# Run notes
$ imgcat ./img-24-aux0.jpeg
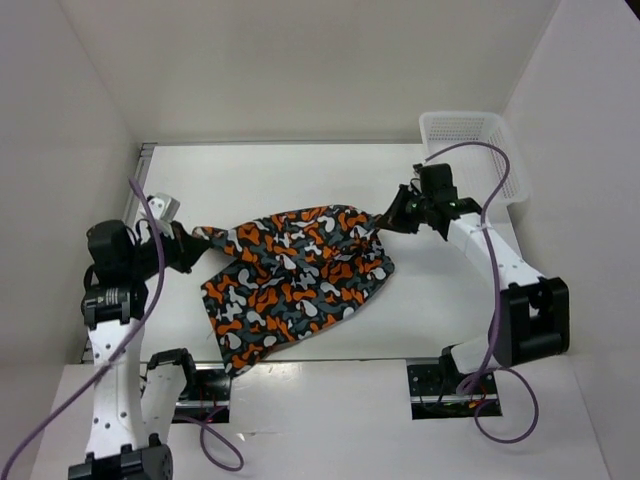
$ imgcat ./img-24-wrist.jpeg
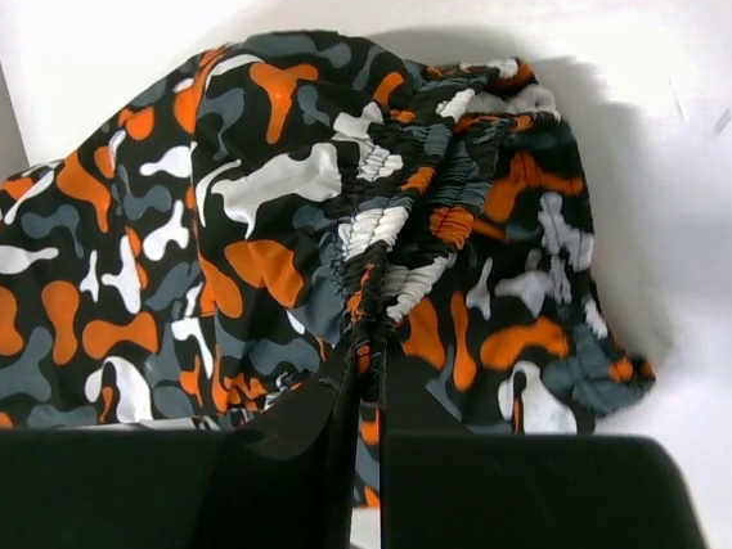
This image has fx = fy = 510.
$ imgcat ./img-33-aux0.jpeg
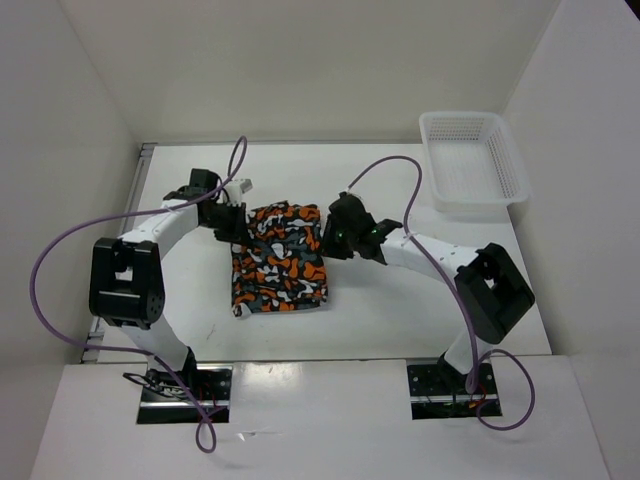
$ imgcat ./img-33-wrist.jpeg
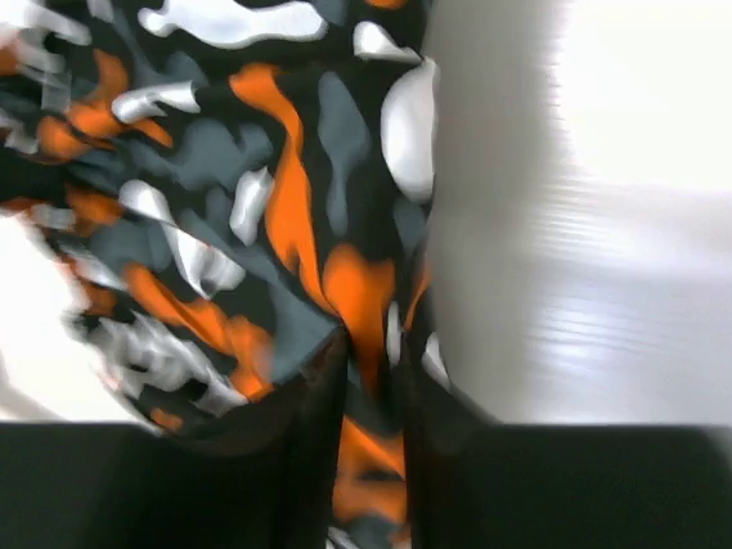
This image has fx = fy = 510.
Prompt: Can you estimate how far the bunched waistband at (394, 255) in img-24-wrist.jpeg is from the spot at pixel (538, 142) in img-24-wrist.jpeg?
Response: 9.8 centimeters

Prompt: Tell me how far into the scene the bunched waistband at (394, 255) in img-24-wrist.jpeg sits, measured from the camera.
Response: 16.2 centimeters

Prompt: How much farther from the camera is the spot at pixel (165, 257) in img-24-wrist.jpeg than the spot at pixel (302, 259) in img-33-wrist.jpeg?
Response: 15.2 centimeters

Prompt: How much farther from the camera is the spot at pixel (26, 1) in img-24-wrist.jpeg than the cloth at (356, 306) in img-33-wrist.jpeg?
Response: 41.3 centimeters

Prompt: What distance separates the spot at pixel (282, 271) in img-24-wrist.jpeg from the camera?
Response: 19.1 centimeters

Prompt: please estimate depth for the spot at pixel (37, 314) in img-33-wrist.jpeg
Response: 46.1 centimeters

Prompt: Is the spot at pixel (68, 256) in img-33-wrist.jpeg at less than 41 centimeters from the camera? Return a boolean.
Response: true

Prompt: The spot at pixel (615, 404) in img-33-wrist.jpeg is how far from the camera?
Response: 19.4 centimeters

